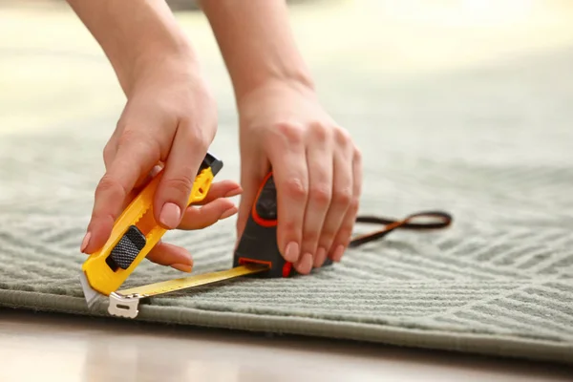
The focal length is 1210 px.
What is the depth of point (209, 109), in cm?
98.8
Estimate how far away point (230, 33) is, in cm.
115.4
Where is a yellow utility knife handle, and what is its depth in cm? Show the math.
Location: (137, 233)
Edges: (90, 285), (212, 157)
Apparent span = sqrt((212 - 90)^2 + (285 - 157)^2) = 177 px
Physical span ≈ 13.5 cm
Depth = focal length * physical span / apparent span = 1210 * 13.5 / 177 = 92.3 cm
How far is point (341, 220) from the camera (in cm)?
109.2
